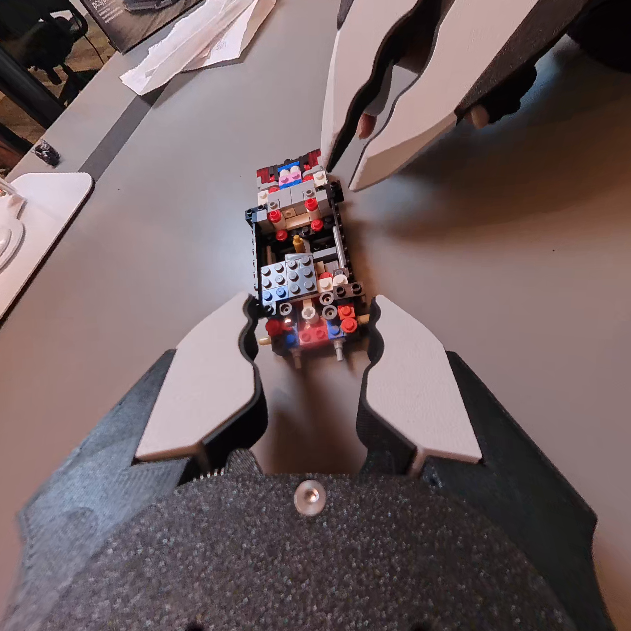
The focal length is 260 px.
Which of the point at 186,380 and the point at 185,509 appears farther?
the point at 186,380

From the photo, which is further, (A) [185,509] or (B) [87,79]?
(B) [87,79]

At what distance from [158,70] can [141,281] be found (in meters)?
0.27

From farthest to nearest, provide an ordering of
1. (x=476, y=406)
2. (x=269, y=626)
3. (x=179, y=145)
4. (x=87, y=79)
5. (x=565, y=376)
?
(x=87, y=79) > (x=179, y=145) > (x=565, y=376) > (x=476, y=406) > (x=269, y=626)

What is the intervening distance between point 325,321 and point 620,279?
0.14 m

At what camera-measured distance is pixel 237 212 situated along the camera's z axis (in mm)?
212

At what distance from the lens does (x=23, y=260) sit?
0.26 m

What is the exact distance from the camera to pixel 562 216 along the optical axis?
0.468 feet

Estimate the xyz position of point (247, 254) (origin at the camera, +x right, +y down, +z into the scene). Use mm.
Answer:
(-50, -45, 193)

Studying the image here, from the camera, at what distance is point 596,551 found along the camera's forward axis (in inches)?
3.75

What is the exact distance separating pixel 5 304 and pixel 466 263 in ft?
1.25

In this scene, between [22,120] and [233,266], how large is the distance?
3943 millimetres

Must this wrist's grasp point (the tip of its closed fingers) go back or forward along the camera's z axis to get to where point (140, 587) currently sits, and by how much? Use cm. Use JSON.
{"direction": "back", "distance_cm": 10.5}

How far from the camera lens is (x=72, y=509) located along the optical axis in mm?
50

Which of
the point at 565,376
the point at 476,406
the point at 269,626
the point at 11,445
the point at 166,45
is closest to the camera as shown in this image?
the point at 269,626

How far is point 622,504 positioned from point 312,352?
136 mm

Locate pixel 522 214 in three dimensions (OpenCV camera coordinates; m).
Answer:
(0.117, -0.057, 0.149)

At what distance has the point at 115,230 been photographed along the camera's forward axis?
9.72 inches

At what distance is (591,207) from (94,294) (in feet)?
1.13

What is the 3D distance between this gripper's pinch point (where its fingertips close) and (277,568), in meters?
0.11

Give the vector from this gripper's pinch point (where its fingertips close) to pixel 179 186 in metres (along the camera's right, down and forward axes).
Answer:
(-0.125, -0.110, 0.102)

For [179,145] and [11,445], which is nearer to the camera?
[11,445]

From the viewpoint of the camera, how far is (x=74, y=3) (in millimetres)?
2983

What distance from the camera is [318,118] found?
0.23 m

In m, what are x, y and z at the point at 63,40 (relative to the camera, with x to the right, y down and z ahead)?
(-1.635, -1.789, 1.720)

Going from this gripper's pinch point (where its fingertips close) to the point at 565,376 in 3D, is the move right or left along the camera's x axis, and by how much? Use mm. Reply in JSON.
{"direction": "right", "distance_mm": 111}

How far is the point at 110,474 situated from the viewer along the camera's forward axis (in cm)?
5.5
